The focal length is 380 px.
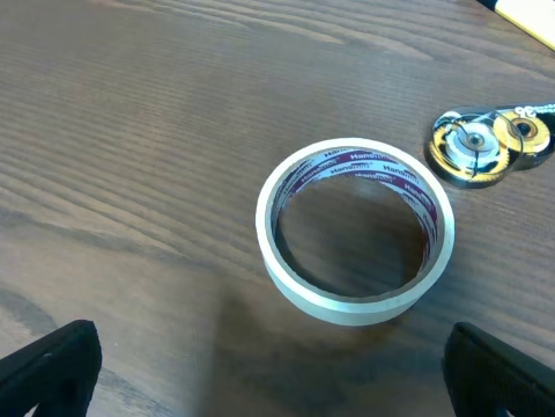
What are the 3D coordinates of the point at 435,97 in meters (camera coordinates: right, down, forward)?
(0.099, -0.069, 0.237)

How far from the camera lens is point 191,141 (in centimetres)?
23.3

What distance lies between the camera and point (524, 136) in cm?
20.4

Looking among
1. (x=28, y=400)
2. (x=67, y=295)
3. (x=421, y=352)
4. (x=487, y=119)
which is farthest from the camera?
(x=487, y=119)

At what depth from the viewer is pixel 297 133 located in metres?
0.231

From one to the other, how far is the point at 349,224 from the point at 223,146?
90 millimetres

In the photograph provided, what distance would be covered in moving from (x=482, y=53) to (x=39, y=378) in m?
0.292

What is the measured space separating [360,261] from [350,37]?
0.554ft

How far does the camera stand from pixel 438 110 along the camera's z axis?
0.759 feet

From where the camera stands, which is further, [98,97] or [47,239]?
[98,97]

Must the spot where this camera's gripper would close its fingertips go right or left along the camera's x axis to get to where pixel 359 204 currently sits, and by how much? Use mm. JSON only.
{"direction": "right", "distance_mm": 47}

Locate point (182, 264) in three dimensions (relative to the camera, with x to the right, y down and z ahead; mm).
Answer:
(-50, 29, 194)

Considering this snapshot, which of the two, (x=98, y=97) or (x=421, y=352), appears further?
(x=98, y=97)

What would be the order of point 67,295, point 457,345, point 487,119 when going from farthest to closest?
1. point 487,119
2. point 67,295
3. point 457,345

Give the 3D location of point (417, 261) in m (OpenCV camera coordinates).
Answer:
(0.069, 0.026, 0.187)

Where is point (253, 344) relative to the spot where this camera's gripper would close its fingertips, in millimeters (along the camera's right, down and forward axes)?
(-8, 29, 78)

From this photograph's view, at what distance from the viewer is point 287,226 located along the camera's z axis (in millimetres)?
201

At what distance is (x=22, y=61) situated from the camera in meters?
0.284

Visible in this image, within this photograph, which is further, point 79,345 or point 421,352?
point 421,352

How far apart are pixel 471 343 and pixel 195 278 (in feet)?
0.446

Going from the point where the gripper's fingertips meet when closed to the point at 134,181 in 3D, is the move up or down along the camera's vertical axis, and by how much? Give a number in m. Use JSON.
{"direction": "up", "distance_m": 0.050}

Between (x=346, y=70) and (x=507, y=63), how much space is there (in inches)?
4.09

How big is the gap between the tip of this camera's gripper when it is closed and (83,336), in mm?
44

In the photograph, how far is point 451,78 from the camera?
24.4 centimetres

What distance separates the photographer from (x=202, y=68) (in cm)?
26.4

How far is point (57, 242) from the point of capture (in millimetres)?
206

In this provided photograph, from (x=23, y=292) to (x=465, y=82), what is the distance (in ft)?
0.940
